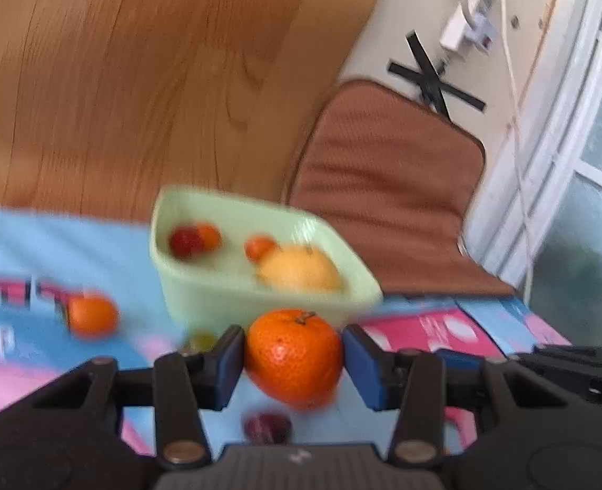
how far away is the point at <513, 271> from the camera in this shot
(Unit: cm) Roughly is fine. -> 67cm
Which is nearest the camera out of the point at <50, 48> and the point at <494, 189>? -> the point at <50, 48>
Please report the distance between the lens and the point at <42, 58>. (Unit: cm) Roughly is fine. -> 30cm
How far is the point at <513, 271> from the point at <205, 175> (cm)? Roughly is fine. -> 58cm
